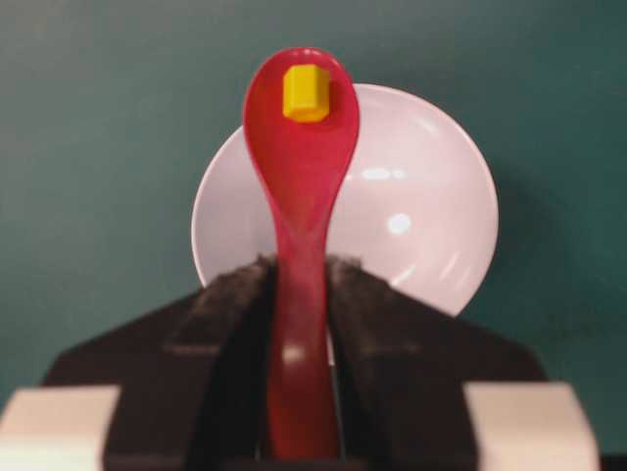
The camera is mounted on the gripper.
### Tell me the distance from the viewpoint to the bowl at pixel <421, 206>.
364 millimeters

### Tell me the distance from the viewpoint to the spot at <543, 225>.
368 millimeters

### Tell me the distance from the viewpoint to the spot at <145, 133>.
434 millimeters

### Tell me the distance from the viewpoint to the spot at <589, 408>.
325 millimeters

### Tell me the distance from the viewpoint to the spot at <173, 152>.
425 millimeters

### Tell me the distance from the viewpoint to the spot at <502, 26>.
427 millimeters

